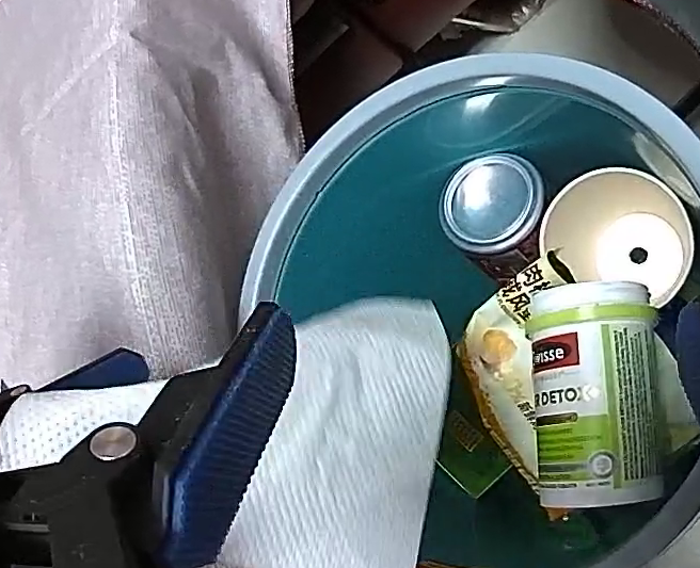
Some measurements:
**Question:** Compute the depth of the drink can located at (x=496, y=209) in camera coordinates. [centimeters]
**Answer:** Approximately 30.6 centimeters.

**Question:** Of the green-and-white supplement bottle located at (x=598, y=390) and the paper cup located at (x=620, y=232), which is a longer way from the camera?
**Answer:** It would be the paper cup.

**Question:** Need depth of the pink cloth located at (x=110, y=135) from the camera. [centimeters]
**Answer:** Around 31.9 centimeters.

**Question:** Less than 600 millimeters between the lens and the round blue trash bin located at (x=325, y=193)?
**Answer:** yes

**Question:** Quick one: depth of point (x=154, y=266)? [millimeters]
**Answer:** The camera is 284 millimeters from point (x=154, y=266).

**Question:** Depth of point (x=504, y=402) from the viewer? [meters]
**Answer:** About 0.285 meters.

